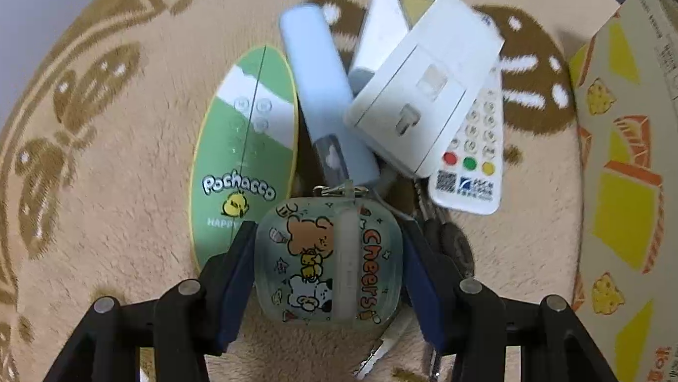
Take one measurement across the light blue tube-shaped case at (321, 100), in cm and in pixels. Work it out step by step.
Physical size ≈ 2.7 cm
Edge pixels: (301, 107), (351, 90)
Size in pixels = √((351 − 301)² + (107 − 90)²) = 53 px
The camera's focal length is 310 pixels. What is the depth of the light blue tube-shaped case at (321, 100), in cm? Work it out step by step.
Depth = focal length × physical size / size in pixels = 310 × 2.7 / 53 = 15.8 cm
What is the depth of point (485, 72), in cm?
14.9
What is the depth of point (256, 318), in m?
0.134
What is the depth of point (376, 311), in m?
0.101
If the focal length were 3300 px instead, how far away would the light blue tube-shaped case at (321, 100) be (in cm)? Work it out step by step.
Depth = focal length × physical size / size in pixels = 3300 × 2.7 / 53 = 168.1 cm
